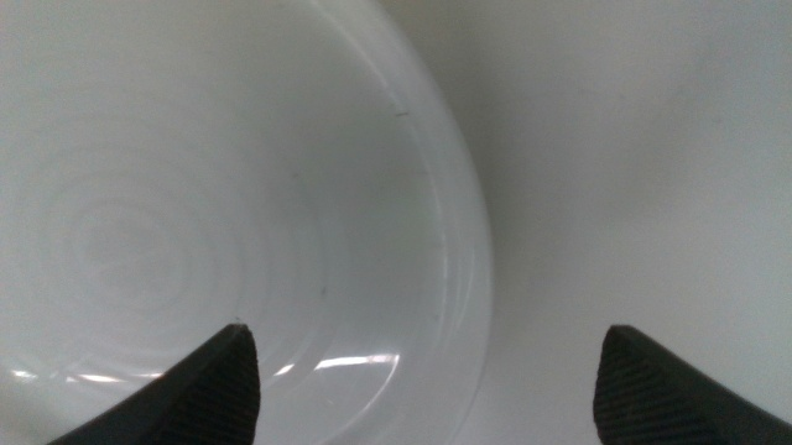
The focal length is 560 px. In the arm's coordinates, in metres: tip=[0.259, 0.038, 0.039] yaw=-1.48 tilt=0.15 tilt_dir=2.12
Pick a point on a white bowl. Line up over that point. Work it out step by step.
White bowl: at (238, 178)
Where the gripper would land: (441, 269)
Offset right in the image ≈ -0.054 m
Offset up in the image ≈ 0.027 m
Image right, in the arm's axes = (cos(yaw), sin(yaw)) = (cos(-1.48), sin(-1.48)) = (0.091, -0.996)
Image up, in the arm's axes = (-sin(yaw), cos(yaw)) = (0.996, 0.091)
Move = offset right * image right + offset up * image up = -0.054 * (0.091, -0.996) + 0.027 * (0.996, 0.091) = (0.022, 0.056) m
Target = tip + move = (0.259, 0.038) + (0.022, 0.056) = (0.281, 0.094) m
Distance to move = sqrt(0.022^2 + 0.056^2) = 0.060 m
Lined up to begin with (within 0.02 m)? 0.060 >= 0.02, so no
